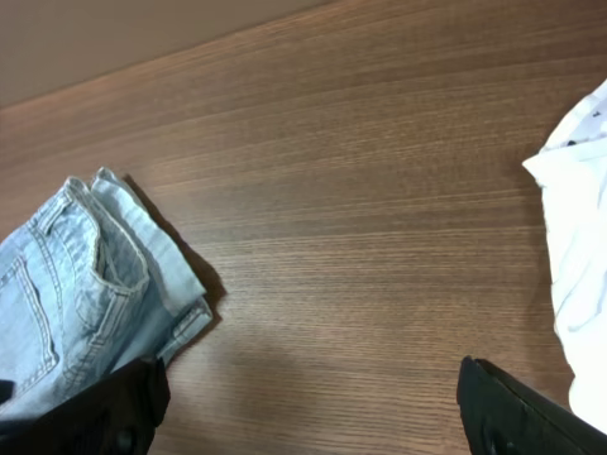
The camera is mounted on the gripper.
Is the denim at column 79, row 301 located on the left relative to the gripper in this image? Yes
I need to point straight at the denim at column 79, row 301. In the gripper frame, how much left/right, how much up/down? 198mm left; 130mm down.
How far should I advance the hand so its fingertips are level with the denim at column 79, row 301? Roughly 213mm.
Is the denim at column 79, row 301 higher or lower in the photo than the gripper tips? Higher.
